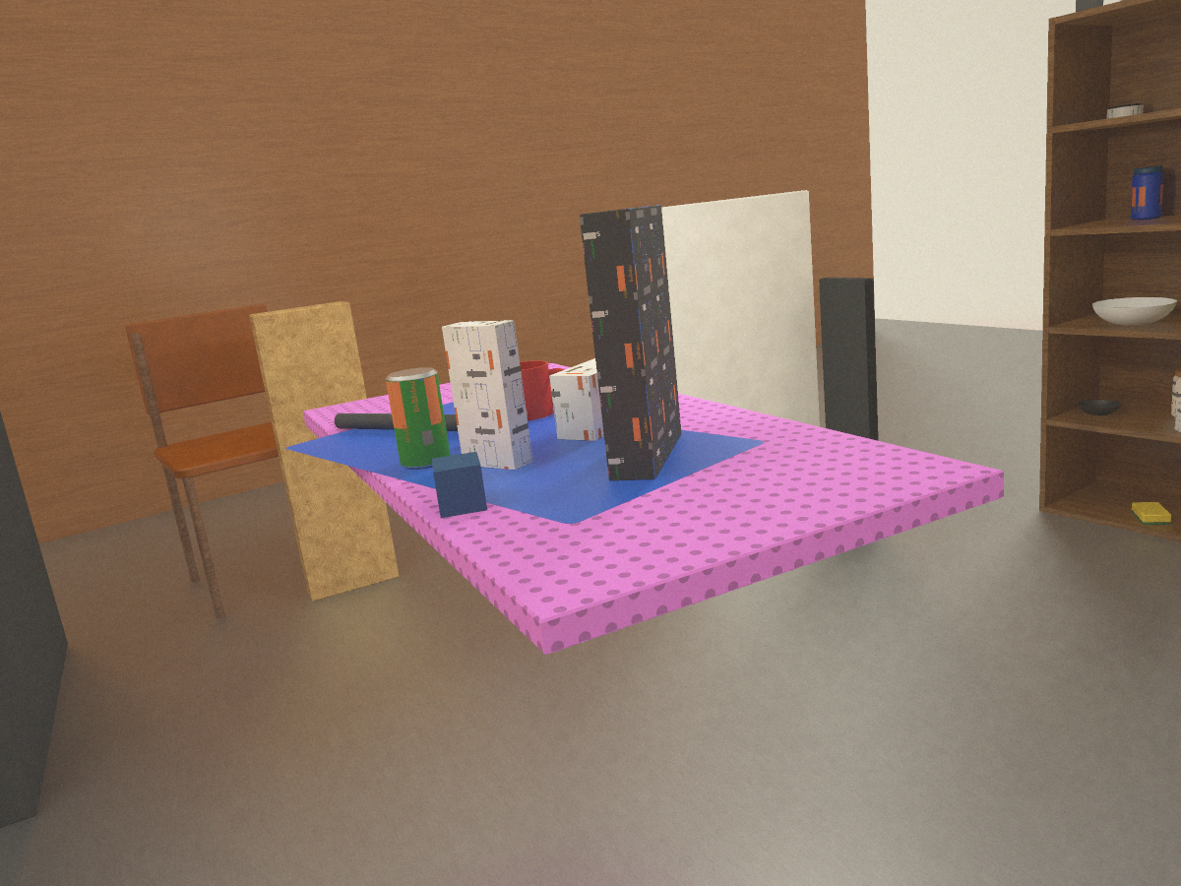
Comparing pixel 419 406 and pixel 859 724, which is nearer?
pixel 419 406

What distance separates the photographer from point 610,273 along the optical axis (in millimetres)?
924

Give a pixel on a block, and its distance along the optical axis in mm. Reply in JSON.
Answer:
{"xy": [459, 484], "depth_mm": 925}

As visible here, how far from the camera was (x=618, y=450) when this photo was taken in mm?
976

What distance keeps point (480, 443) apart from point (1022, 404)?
11.234 feet

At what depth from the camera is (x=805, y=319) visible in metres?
2.734

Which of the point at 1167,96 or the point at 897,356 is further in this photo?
the point at 897,356

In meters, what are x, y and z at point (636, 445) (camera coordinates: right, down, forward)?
(0.051, 0.003, 0.970)

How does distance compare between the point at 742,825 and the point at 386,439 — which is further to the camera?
the point at 742,825

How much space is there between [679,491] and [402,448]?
394mm

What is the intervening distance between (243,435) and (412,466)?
188.9 centimetres

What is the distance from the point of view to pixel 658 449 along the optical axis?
100.0 centimetres

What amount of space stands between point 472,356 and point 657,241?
26.1cm

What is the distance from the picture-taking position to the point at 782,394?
2746mm

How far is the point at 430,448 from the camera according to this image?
1.122 meters

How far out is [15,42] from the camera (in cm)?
320.0

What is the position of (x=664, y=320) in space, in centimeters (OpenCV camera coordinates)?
(9.0, -14.9, 106.7)

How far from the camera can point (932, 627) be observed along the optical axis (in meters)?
2.051
